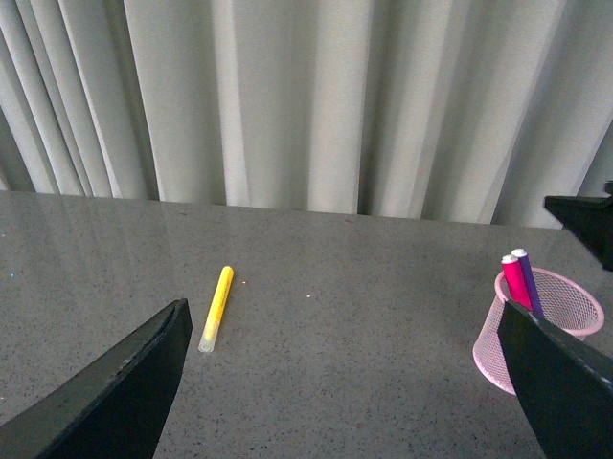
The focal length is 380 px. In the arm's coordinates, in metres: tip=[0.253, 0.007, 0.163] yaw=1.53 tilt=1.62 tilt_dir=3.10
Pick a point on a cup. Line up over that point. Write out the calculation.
Cup: pixel (575, 306)
Where the gripper would land: below the image
Error right in the image ≈ 0.250 m
Error up in the image ≈ 0.207 m
Image right, in the arm's axes = (cos(yaw), sin(yaw)) = (cos(1.53), sin(1.53)) = (0.041, 0.999)
Image up, in the arm's axes = (-sin(yaw), cos(yaw)) = (-0.999, 0.041)
Move = error right × image right + error up × image up = 0.250 × (0.041, 0.999) + 0.207 × (-0.999, 0.041) = (-0.197, 0.258) m
Goal = tip + move = (0.253, 0.007) + (-0.197, 0.258) = (0.056, 0.265) m
Distance to move = √((-0.197)² + 0.258²) = 0.325 m
Lined up before the move (within 0.02 m)? 0.325 ≥ 0.02, so no
